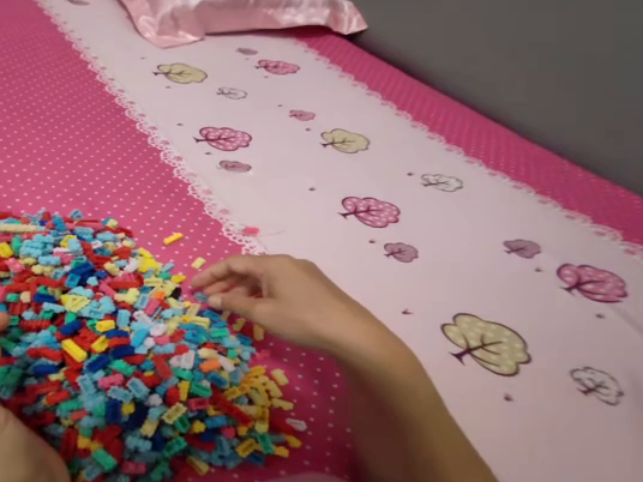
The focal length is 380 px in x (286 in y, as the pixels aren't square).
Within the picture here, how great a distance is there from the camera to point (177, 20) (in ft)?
2.14

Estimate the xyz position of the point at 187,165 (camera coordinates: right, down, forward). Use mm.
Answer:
(-151, -119, 429)

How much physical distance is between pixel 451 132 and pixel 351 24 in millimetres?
425

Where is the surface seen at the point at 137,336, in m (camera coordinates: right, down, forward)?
(-0.107, 0.077, 0.206)

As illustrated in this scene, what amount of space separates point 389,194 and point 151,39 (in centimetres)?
54.3

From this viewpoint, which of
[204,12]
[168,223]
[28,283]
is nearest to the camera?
[28,283]

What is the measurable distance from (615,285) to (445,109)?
1.477ft

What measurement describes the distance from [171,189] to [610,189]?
2.155 feet

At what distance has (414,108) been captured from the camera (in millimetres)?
771

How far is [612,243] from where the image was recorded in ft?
2.09

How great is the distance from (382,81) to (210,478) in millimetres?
848

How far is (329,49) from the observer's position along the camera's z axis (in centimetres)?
85.2

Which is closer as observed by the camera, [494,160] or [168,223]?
[168,223]

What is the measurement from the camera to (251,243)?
38.1cm

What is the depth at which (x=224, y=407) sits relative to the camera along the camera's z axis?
0.741ft

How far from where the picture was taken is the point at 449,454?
0.714 feet

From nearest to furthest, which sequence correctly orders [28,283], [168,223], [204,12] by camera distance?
[28,283] < [168,223] < [204,12]

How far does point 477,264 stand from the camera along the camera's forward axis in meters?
0.51

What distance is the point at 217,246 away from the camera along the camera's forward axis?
35.2 cm

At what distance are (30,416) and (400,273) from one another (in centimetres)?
37.4

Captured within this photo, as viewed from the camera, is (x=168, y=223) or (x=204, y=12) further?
(x=204, y=12)

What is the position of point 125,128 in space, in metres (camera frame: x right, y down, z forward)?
(-0.233, -0.189, 0.428)
